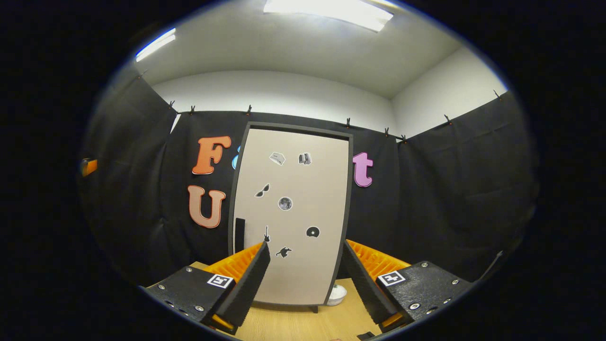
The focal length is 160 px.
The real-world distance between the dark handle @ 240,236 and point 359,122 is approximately 1882mm.
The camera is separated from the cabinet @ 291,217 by 435mm.
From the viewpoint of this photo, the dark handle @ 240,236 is 399mm away.
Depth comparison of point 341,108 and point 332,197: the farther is point 341,108.
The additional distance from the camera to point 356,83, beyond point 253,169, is 1371mm.
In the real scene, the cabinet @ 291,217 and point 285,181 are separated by 127mm, point to point.
